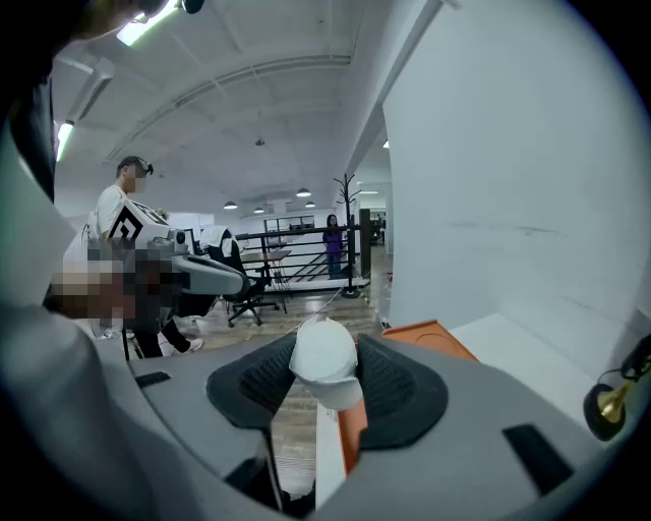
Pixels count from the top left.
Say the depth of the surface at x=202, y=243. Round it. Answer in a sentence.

The estimated depth of the surface at x=202, y=243 from the camera is 1.3 m.

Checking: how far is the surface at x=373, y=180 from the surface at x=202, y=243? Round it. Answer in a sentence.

Between the surface at x=373, y=180 and the surface at x=202, y=243, the distance is 4.6 m.

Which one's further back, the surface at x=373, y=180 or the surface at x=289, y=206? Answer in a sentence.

Depth comparison of the surface at x=373, y=180 and the surface at x=289, y=206: the farther is the surface at x=289, y=206.

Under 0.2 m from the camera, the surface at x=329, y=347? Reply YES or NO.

YES

